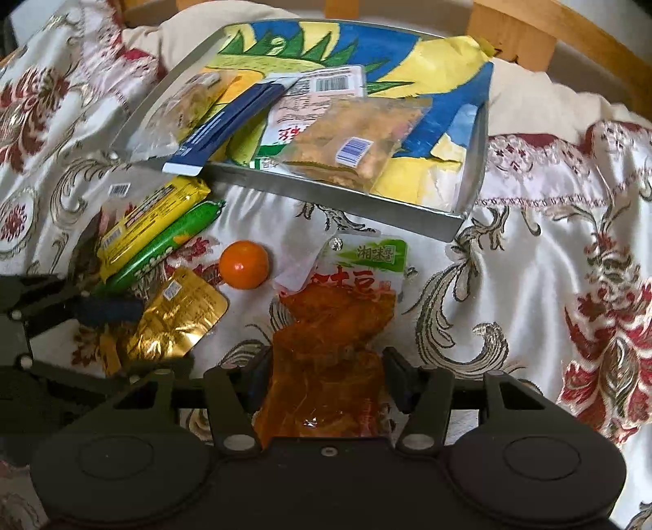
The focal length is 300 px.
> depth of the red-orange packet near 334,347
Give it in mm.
About 138 mm
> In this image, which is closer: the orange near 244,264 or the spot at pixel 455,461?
The spot at pixel 455,461
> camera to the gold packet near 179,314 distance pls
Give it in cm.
About 18.9 cm
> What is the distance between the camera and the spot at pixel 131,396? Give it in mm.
About 69 mm
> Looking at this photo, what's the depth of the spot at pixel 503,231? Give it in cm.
About 20.2 cm
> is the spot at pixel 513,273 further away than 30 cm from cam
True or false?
False
